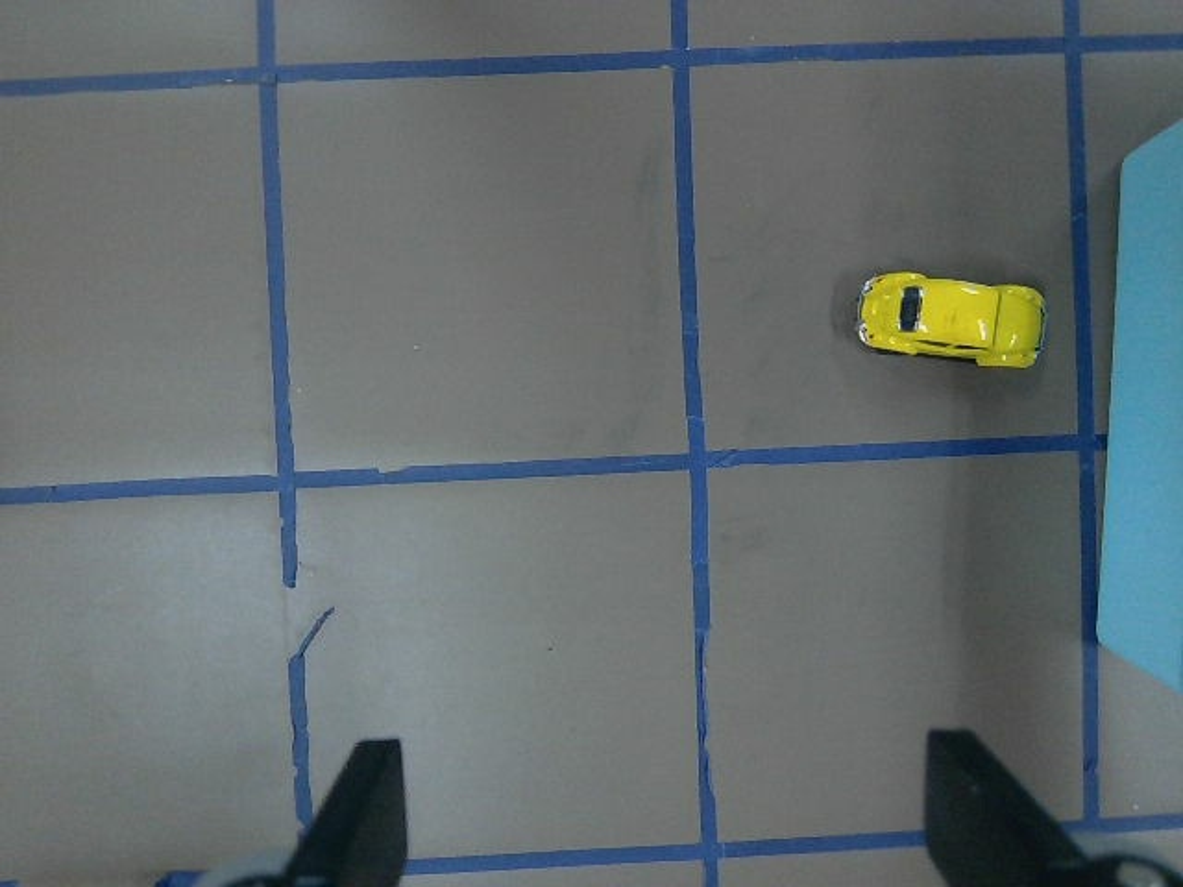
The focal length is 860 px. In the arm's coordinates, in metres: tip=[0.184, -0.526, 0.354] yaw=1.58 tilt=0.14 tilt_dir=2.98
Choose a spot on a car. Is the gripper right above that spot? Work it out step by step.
Car: at (952, 320)
Going straight down, the gripper lands at: (604, 556)
Offset right in the image: about 0.195 m
Offset up in the image: about 0.131 m
Image right, in the arm's axes = (cos(yaw), sin(yaw)) = (cos(1.58), sin(1.58)) = (-0.009, 1.000)
Image up, in the arm's axes = (-sin(yaw), cos(yaw)) = (-1.000, -0.009)
Move = offset right * image right + offset up * image up = 0.195 * (-0.009, 1.000) + 0.131 * (-1.000, -0.009) = (-0.133, 0.194) m
New position = tip + move = (0.184, -0.526) + (-0.133, 0.194) = (0.051, -0.332) m
Distance to move = sqrt((-0.133)^2 + 0.194^2) = 0.235 m
Lined up (within 0.02 m)? 0.235 >= 0.02, so no
